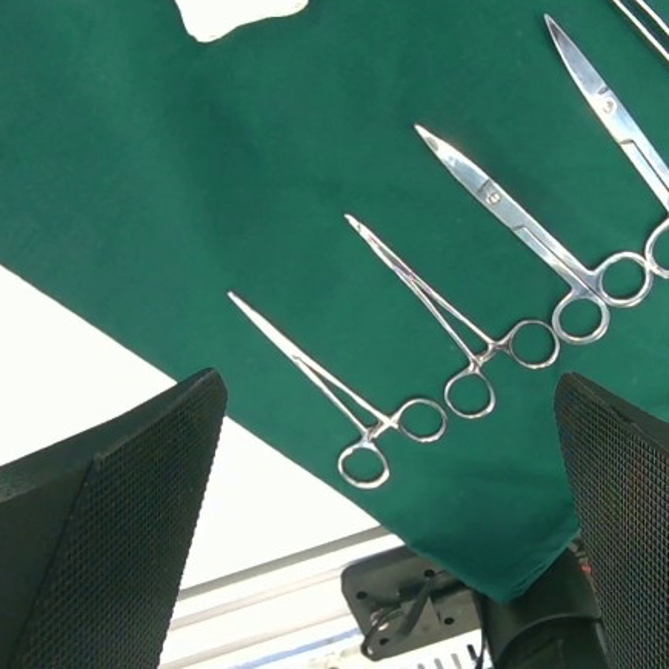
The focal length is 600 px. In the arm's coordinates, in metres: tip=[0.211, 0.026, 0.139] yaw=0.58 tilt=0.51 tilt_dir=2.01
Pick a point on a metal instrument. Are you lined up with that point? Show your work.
Metal instrument: at (312, 369)
Spot straight below the gripper: (369, 248)
Offset right in the picture ≈ -0.027 m
Offset up in the picture ≈ -0.060 m
Picture right, in the arm's axes = (cos(yaw), sin(yaw)) = (cos(0.58), sin(0.58)) = (0.836, 0.548)
Picture up, in the arm's axes = (-sin(yaw), cos(yaw)) = (-0.548, 0.836)
Move = offset right × picture right + offset up × picture up = -0.027 × (0.836, 0.548) + (-0.060) × (-0.548, 0.836) = (0.010, -0.065) m
Target = tip + move = (0.211, 0.026) + (0.010, -0.065) = (0.221, -0.039) m
Distance to move = √(0.010² + (-0.065)²) = 0.066 m
Lined up (within 0.02 m)? 0.066 ≥ 0.02, so no
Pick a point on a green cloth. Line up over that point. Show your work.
Green cloth: at (148, 169)
Spot straight below the gripper: (369, 248)
Offset right in the picture ≈ -0.091 m
Offset up in the picture ≈ 0.037 m
Picture right, in the arm's axes = (cos(yaw), sin(yaw)) = (cos(0.58), sin(0.58)) = (0.836, 0.548)
Picture up, in the arm's axes = (-sin(yaw), cos(yaw)) = (-0.548, 0.836)
Move = offset right × picture right + offset up × picture up = -0.091 × (0.836, 0.548) + 0.037 × (-0.548, 0.836) = (-0.096, -0.019) m
Target = tip + move = (0.211, 0.026) + (-0.096, -0.019) = (0.115, 0.007) m
Distance to move = √((-0.096)² + (-0.019)²) = 0.098 m
Lined up to begin with (within 0.02 m)? 0.098 ≥ 0.02, so no
